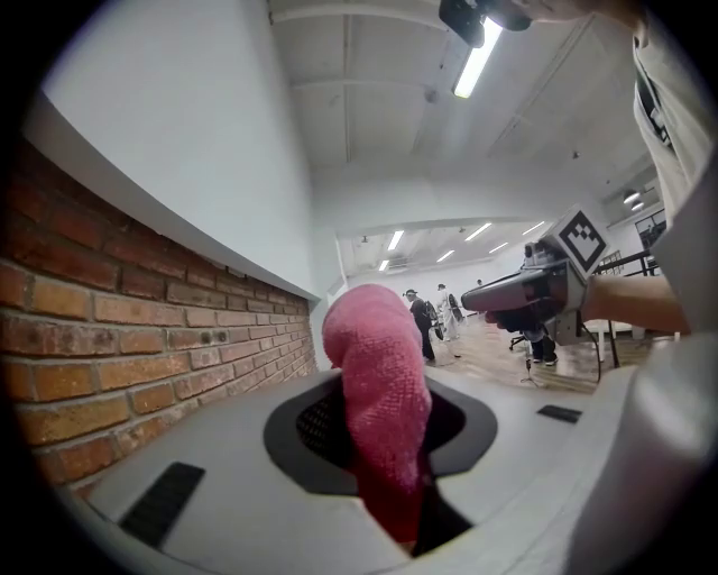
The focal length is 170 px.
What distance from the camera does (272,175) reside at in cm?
66.5

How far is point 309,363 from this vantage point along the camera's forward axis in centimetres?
117.1

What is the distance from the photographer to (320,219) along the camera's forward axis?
5.519 ft

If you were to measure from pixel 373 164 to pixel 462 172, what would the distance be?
1.35 metres

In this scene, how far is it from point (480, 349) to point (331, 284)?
317.4 cm

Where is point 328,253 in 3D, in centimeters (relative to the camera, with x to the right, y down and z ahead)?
(-38.7, -29.3, 158.5)

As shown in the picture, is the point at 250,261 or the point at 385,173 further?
the point at 385,173

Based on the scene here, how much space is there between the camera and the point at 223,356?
1.344ft

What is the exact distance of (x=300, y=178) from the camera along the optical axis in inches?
48.27

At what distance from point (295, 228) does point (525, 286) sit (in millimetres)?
1132

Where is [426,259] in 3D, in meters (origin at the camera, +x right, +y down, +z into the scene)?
(1.756, -0.714, 4.925)

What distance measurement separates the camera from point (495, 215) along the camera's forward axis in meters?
1.94

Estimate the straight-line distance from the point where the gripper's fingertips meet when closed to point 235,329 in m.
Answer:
0.63

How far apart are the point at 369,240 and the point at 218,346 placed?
3780 millimetres

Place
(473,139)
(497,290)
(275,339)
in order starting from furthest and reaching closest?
(473,139), (275,339), (497,290)

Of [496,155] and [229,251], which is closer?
[229,251]

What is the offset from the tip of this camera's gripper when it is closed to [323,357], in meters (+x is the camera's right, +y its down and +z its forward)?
(-0.399, 0.593, 1.271)

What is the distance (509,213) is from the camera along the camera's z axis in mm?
1982

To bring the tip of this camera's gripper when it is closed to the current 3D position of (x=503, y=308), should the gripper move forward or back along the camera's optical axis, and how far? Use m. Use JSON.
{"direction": "forward", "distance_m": 0.052}

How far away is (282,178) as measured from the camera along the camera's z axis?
800mm

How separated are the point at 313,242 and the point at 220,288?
1157 mm

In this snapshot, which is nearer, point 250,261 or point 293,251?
point 250,261

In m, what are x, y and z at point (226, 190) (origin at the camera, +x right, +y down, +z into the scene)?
(-0.385, -0.252, 0.343)

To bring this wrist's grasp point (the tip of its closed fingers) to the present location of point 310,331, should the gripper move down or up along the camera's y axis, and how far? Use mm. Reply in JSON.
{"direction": "down", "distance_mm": 362}

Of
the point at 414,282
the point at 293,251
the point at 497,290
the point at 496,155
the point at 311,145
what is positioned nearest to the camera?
the point at 497,290

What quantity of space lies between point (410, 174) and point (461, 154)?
45.10 inches

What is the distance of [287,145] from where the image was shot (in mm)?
903
